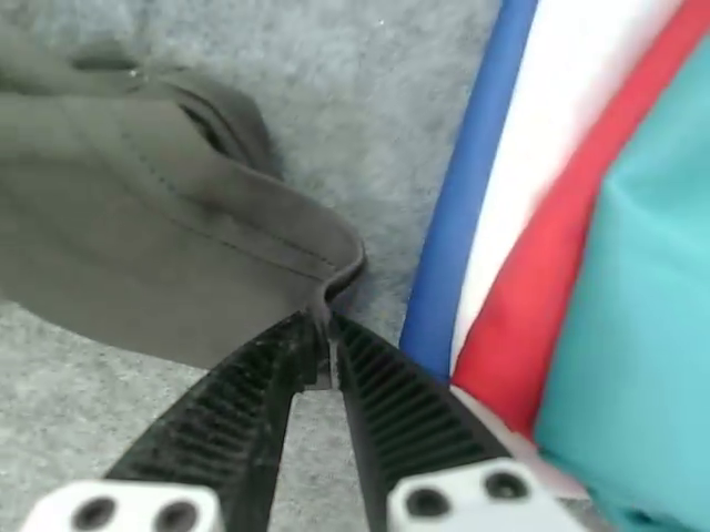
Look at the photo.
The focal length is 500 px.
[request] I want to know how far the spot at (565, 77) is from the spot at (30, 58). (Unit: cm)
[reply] 12.8 cm
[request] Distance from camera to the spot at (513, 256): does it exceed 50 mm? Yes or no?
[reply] yes
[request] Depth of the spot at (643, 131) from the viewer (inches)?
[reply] 3.9 in
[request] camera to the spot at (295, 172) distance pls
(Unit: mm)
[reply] 141 mm
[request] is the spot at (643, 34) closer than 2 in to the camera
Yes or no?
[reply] no
